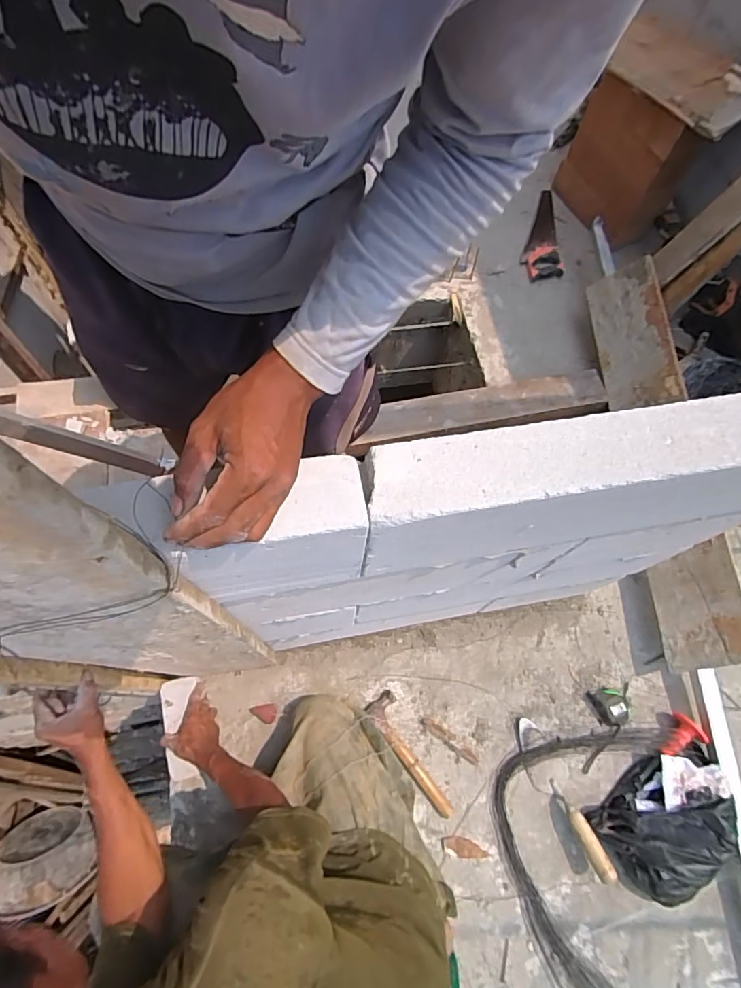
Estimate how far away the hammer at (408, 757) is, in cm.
108.4
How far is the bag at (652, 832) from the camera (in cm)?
103.4
